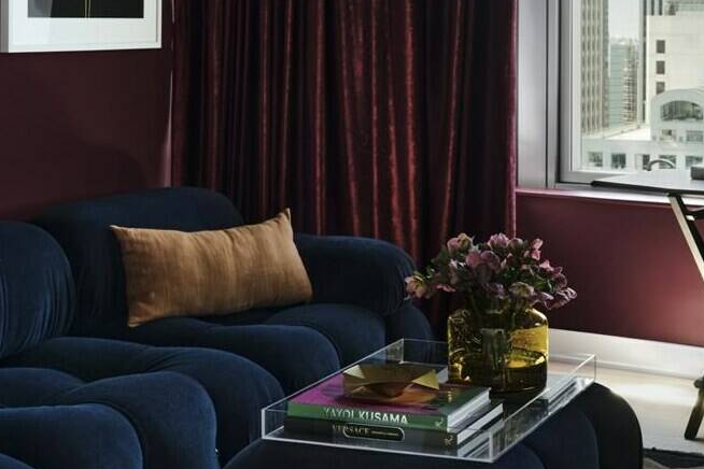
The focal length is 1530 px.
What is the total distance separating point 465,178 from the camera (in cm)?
524

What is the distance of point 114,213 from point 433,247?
133 centimetres

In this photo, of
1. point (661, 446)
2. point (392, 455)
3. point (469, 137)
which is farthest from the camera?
point (469, 137)

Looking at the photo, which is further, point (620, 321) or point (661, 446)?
point (620, 321)

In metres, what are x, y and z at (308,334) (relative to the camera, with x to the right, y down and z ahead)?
(-0.11, 0.26, 4.02)

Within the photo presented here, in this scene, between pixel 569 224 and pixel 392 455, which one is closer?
pixel 392 455

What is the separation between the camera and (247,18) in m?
5.42

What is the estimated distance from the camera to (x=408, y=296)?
4.27m

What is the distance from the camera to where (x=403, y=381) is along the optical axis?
311 cm

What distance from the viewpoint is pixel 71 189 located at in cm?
490

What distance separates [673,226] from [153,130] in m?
1.83

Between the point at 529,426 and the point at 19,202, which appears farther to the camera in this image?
the point at 19,202

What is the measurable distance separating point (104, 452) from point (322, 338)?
3.32 ft

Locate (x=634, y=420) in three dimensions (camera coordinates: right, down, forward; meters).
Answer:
(0.65, 0.43, 3.52)

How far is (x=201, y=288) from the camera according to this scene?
427 centimetres

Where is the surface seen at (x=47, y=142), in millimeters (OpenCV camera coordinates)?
(-940, -286, 4760)

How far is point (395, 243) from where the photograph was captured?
5.33 meters

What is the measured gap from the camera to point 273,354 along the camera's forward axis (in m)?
3.88

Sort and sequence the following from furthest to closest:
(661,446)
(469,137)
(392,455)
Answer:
1. (469,137)
2. (661,446)
3. (392,455)

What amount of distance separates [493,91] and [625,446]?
201 cm

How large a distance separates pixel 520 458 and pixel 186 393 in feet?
2.84

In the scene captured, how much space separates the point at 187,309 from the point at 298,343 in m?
0.45

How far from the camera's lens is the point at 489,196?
17.1 feet
